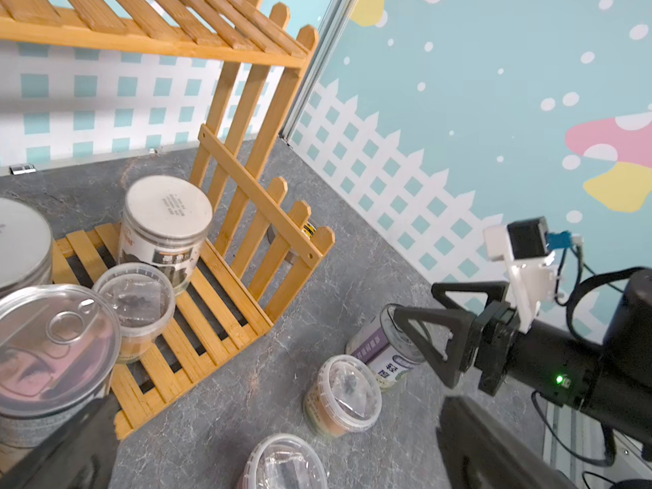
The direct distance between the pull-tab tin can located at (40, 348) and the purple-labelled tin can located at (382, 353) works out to 0.344 m.
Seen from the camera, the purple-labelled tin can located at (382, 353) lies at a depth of 0.423 m.
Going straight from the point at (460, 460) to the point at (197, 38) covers 0.226 m.
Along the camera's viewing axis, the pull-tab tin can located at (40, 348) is 0.169 m out.
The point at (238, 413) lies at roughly 0.347 m from the camera.
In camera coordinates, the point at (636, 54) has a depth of 0.523 m.
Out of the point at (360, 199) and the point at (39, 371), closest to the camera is the point at (39, 371).
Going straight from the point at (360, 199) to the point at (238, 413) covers 0.564 m.
